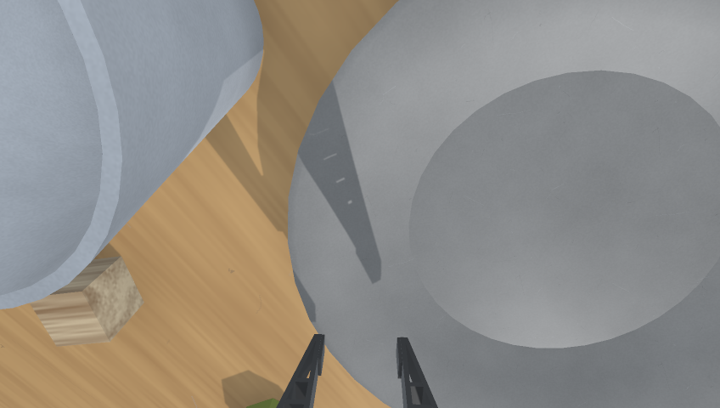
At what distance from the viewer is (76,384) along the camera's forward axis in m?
0.25

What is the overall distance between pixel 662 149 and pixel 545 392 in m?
0.12

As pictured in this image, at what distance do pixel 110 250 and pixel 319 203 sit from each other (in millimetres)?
117

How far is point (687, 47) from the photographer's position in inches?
5.44

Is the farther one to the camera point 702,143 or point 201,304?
point 201,304

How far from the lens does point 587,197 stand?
0.17 meters

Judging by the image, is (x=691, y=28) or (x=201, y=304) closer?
(x=691, y=28)

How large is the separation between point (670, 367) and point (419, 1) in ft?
0.62

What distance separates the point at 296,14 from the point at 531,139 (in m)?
0.10

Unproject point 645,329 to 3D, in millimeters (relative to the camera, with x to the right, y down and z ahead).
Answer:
(127, 56, 190)

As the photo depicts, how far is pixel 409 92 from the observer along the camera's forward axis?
14.8 cm

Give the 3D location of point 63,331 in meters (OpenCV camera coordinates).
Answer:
(-0.135, 0.058, 0.194)

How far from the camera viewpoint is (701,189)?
0.16 m

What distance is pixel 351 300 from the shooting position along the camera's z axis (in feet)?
0.61

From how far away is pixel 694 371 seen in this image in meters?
0.19

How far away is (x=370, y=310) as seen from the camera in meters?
0.19

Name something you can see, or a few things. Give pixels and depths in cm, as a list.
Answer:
- plate (520, 204): 17.2 cm
- block (91, 304): 18.6 cm
- cup (142, 111): 6.7 cm
